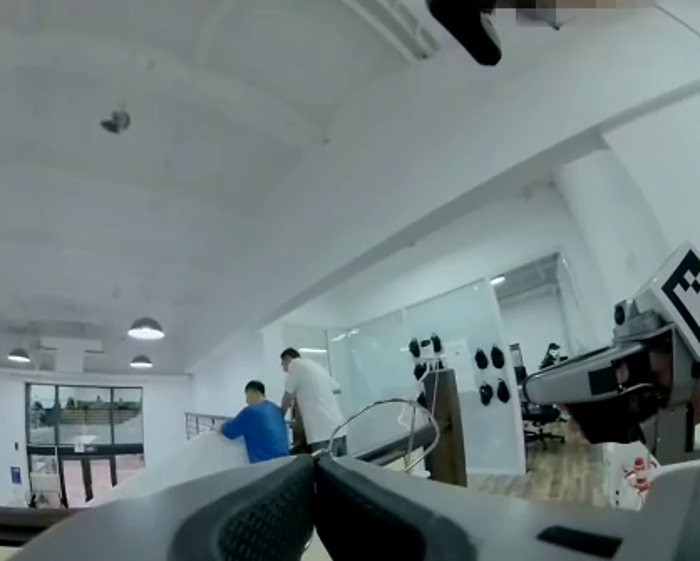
- Quick one: the spot at (94, 437) nearer the lens than the spot at (528, 392)?
[A] No
[B] Yes
- [A]
- how far behind the spot at (161, 203), depth-wise, is the spot at (386, 319)?
[A] 3.69 metres
[B] 0.94 metres
[C] 1.49 metres
[D] 2.34 metres
- [C]
- Seen from the camera, which is farther off, the spot at (290, 128) or the spot at (123, 396)?
[A] the spot at (290, 128)
[B] the spot at (123, 396)
- [B]
- Is the camera more than 5.7 metres away from the spot at (506, 252)?
[A] No
[B] Yes
- [A]
- Distance, the spot at (123, 396) to the spot at (386, 319)?
[A] 5.99 metres
[B] 12.42 metres
- [A]
- Find the distance between the spot at (506, 252) and the spot at (528, 392).
[A] 17.53 metres
[B] 10.06 metres
[C] 3.31 metres
[D] 5.77 metres
- [C]
